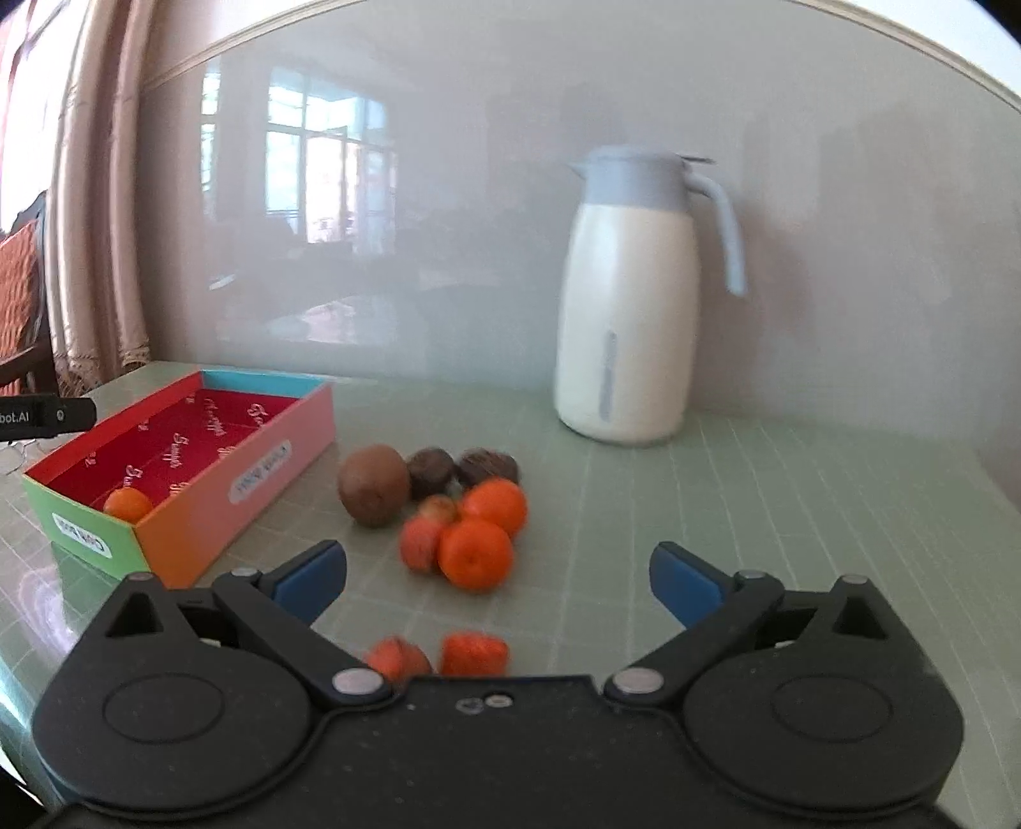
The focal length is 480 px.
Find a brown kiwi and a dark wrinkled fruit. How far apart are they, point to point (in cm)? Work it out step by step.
Brown kiwi: pixel (374, 482), depth: about 28.9 cm
Dark wrinkled fruit: pixel (480, 464), depth: about 33.5 cm
Offset across the image: about 6.5 cm
Depth offset = 33.5 - 28.9 = 4.6 cm
Total distance = sqrt(offset across the image^2 + depth offset^2) = sqrt(6.5^2 + 4.6^2) = 8.0 cm
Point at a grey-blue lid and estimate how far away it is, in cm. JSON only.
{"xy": [622, 176], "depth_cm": 34.9}
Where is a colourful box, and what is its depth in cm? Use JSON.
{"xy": [214, 444], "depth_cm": 39.6}
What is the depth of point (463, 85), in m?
0.44
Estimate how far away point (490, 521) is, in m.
0.27
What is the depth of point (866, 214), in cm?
37.7
